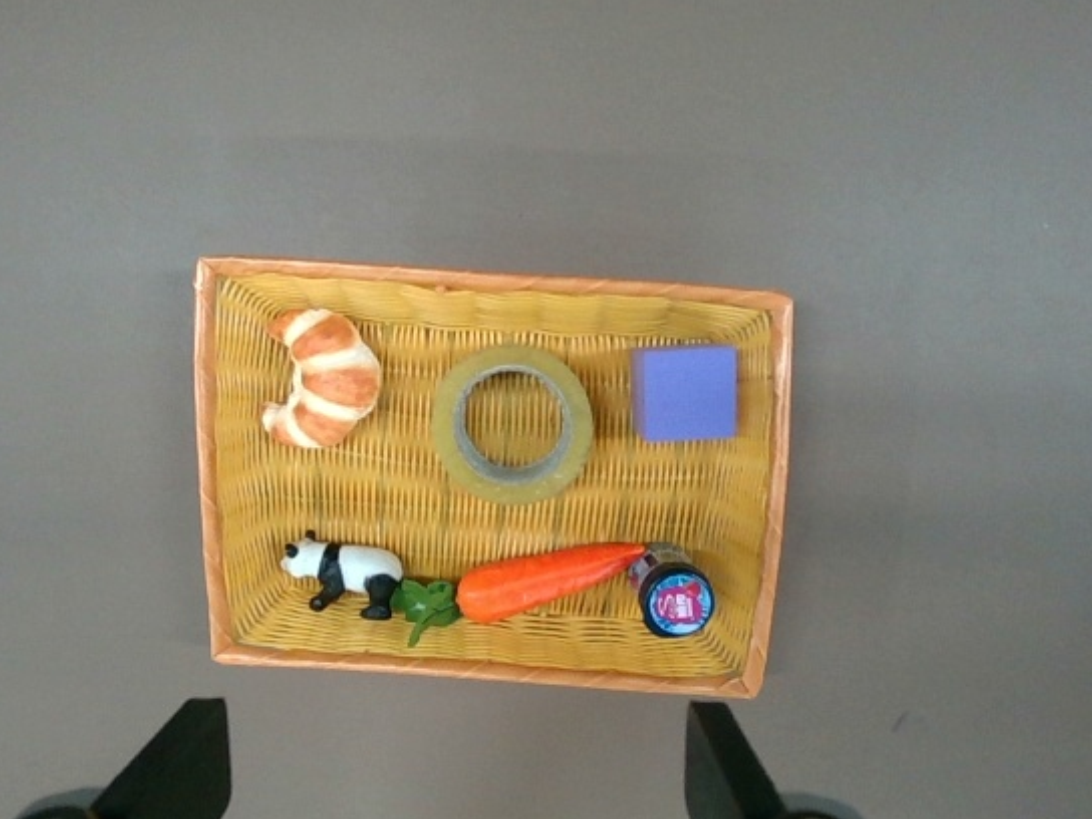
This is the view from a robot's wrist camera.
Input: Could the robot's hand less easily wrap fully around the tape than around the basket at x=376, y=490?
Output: No
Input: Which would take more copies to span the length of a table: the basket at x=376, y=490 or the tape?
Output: The tape
